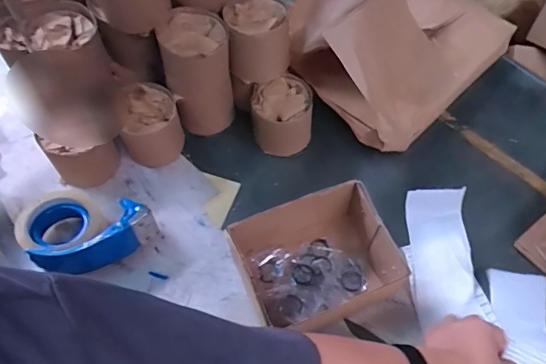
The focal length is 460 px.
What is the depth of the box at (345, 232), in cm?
60.0
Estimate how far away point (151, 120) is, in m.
0.65
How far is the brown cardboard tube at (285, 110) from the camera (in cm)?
71.5
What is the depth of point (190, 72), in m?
0.64
